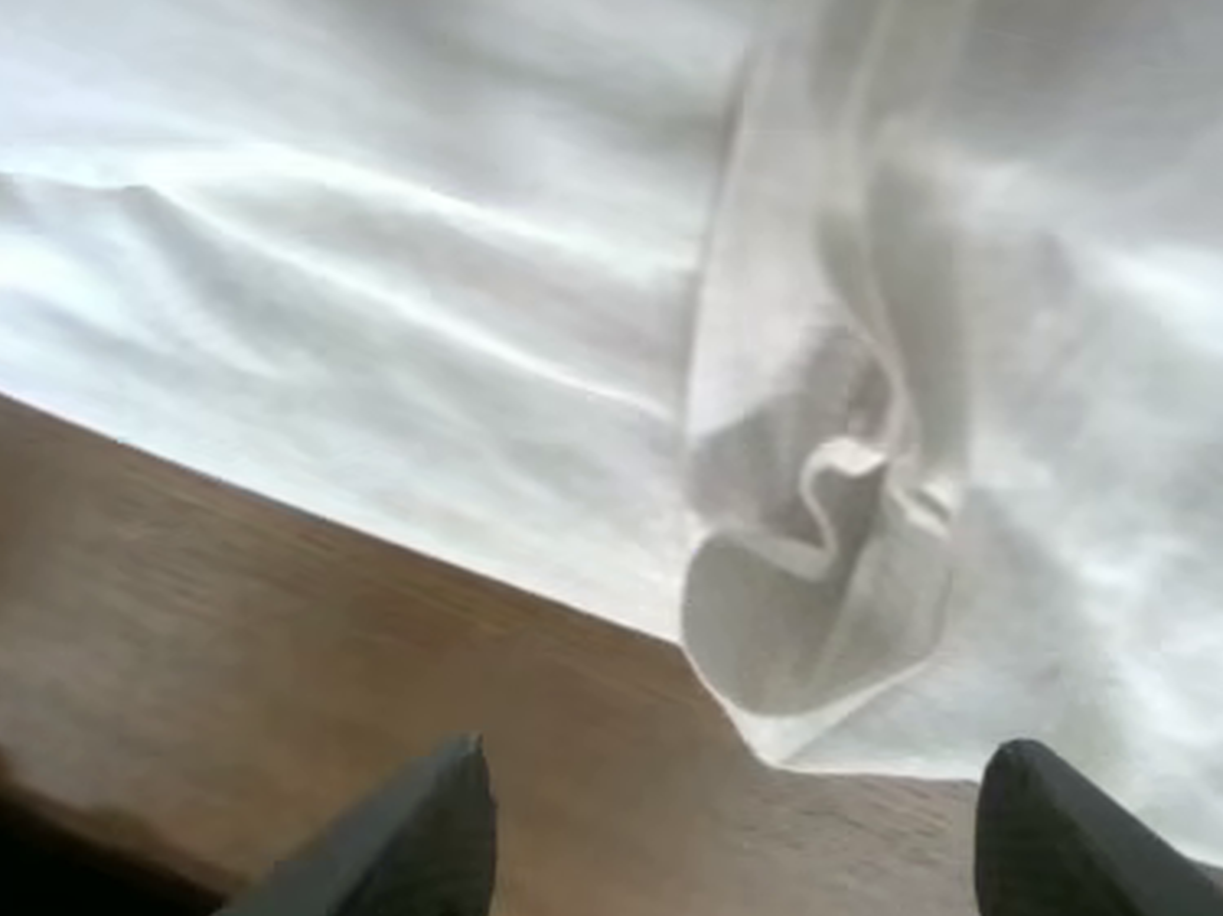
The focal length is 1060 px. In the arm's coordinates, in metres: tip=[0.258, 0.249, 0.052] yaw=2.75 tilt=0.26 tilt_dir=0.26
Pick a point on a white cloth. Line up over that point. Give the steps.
White cloth: pixel (1188, 154)
Going straight down, the gripper lands at: (828, 411)
Offset right in the image ~ 0.038 m
Offset up in the image ~ 0.039 m
Image right, in the arm's axes = (cos(yaw), sin(yaw)) = (cos(2.75), sin(2.75)) = (-0.924, 0.382)
Image up, in the arm's axes = (-sin(yaw), cos(yaw)) = (-0.382, -0.924)
Move = offset right * image right + offset up * image up = 0.038 * (-0.924, 0.382) + 0.039 * (-0.382, -0.924) = (-0.050, -0.022) m
Goal = tip + move = (0.258, 0.249) + (-0.050, -0.022) = (0.208, 0.227) m
Length of the move = sqrt((-0.050)**2 + (-0.022)**2) = 0.055 m
Already lined up (within 0.02 m)? 0.055 >= 0.02, so no
